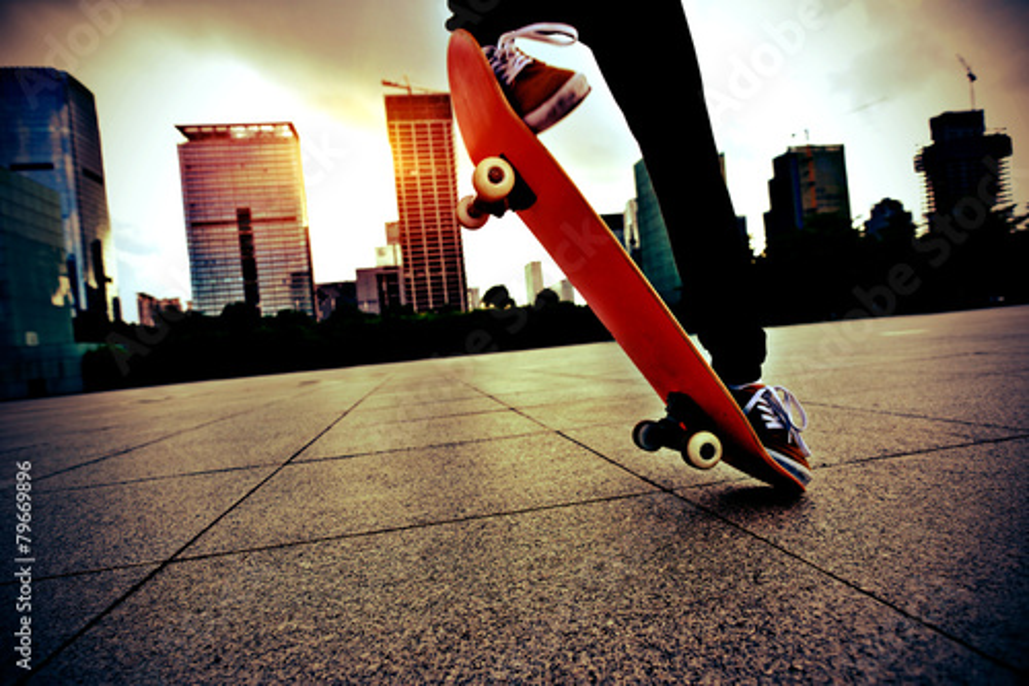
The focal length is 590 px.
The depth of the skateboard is 78.9 cm.
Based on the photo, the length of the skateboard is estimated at 73.0 cm.
